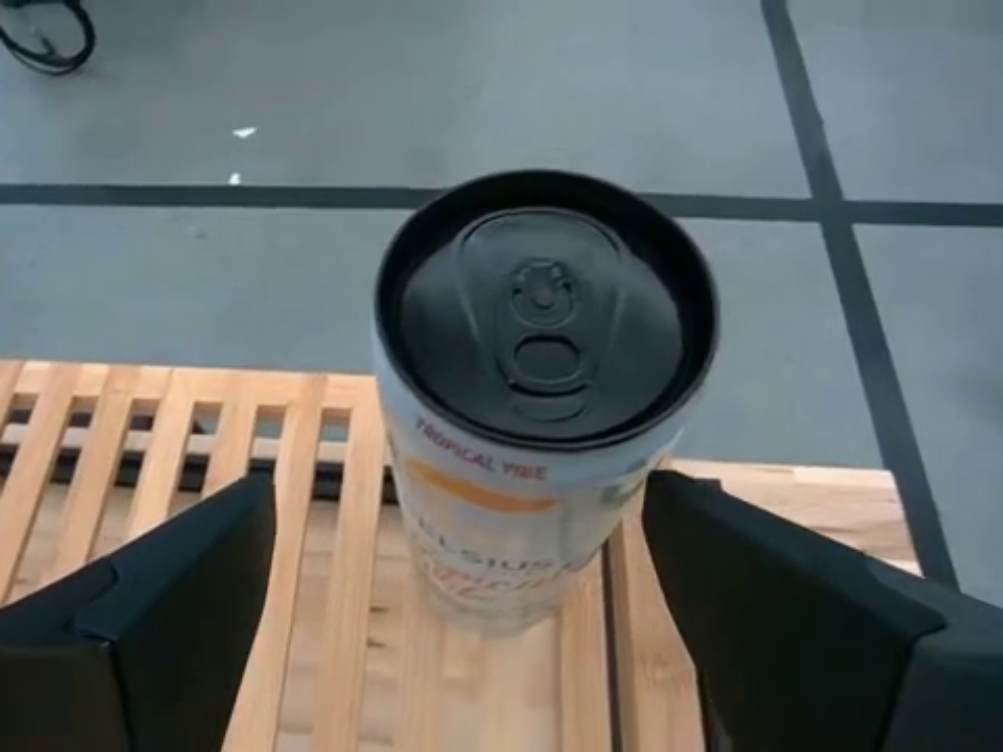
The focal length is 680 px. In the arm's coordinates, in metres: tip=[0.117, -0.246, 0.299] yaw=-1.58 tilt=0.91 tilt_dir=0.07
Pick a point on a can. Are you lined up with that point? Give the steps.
Can: pixel (452, 548)
Where the gripper would land if it went straight down: (470, 496)
Error right in the picture ≈ -0.004 m
Error up in the picture ≈ 0.001 m
Picture right, in the arm's axes = (cos(yaw), sin(yaw)) = (cos(-1.58), sin(-1.58)) = (-0.009, -1.000)
Picture up, in the arm's axes = (-sin(yaw), cos(yaw)) = (1.000, -0.009)
Move = error right · picture right + error up · picture up = -0.004 · (-0.009, -1.000) + 0.001 · (1.000, -0.009) = (0.001, 0.004) m
Goal = tip + move = (0.117, -0.246) + (0.001, 0.004) = (0.118, -0.242) m
Length of the move = √(0.001² + 0.004²) = 0.004 m
Lined up (within 0.02 m)? 0.004 < 0.02, so yes
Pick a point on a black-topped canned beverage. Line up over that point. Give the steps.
Black-topped canned beverage: pixel (546, 397)
Where the gripper would land if it went straight down: (470, 496)
Error right in the picture ≈ 0.012 m
Error up in the picture ≈ 0.009 m
Picture right, in the arm's axes = (cos(yaw), sin(yaw)) = (cos(-1.58), sin(-1.58)) = (-0.009, -1.000)
Picture up, in the arm's axes = (-sin(yaw), cos(yaw)) = (1.000, -0.009)
Move = error right · picture right + error up · picture up = 0.012 · (-0.009, -1.000) + 0.009 · (1.000, -0.009) = (0.009, -0.012) m
Goal = tip + move = (0.117, -0.246) + (0.009, -0.012) = (0.126, -0.258) m
Length of the move = √(0.009² + (-0.012)²) = 0.015 m
Lined up before the move (within 0.02 m)? 0.015 < 0.02, so yes
